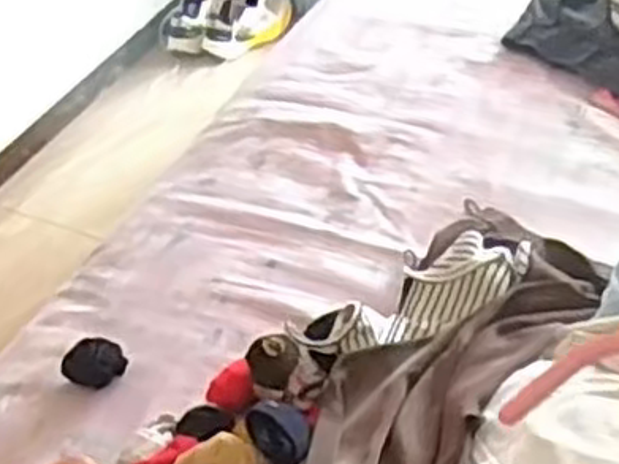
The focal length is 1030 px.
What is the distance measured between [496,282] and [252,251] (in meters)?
0.327

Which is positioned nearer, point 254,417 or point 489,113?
point 254,417

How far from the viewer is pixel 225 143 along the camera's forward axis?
1527 mm

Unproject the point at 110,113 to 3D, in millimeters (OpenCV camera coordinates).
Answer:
(-451, -268, 2324)

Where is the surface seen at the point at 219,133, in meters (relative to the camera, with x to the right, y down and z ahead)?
(-0.136, -0.148, 1.554)

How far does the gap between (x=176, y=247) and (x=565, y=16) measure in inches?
29.41

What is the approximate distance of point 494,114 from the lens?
1.526 m

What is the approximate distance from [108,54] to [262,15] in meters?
0.377

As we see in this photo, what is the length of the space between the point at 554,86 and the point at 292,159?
0.416 meters

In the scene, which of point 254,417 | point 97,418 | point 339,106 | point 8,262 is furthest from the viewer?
point 8,262

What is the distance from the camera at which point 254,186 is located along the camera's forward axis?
1446mm

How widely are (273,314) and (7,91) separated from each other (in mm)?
1158

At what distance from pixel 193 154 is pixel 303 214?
22.0cm

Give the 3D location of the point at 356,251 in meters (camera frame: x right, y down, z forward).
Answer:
(0.061, 0.025, 1.342)

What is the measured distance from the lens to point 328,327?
1199mm

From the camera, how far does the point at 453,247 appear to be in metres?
1.296

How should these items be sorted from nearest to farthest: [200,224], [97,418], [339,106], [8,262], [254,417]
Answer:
[254,417] → [97,418] → [200,224] → [339,106] → [8,262]

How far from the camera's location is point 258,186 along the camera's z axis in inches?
57.03

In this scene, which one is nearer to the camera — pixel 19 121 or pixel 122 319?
pixel 122 319

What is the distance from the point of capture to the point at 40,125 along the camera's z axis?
226.8cm

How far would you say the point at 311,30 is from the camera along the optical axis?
1.874 meters

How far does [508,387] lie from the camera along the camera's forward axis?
1.019 metres

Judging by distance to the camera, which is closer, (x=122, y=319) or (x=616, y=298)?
(x=616, y=298)
